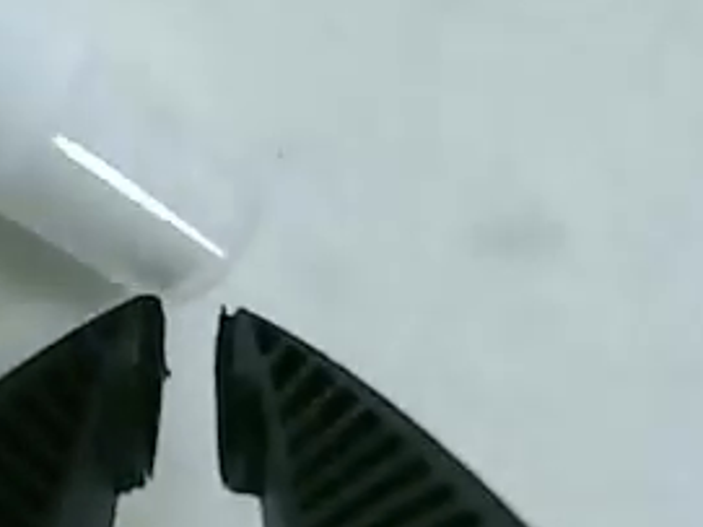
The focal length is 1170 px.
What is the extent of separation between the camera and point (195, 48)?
0.497 feet

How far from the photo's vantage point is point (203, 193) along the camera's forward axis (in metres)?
0.15

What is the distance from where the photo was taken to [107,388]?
0.12m

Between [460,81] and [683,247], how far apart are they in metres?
0.05

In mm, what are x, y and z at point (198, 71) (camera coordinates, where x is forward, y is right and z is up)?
(153, -20, 25)

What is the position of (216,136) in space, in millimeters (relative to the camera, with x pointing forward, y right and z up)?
(155, -18, 17)

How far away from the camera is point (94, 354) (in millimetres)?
125

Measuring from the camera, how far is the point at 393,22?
6.32 inches

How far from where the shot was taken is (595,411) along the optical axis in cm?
19.4

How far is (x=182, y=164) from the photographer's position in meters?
0.15

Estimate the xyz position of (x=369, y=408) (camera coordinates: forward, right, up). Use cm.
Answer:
(11.9, 0.2, -1.5)

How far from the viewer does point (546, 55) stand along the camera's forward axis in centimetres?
17.0

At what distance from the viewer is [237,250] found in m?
0.15
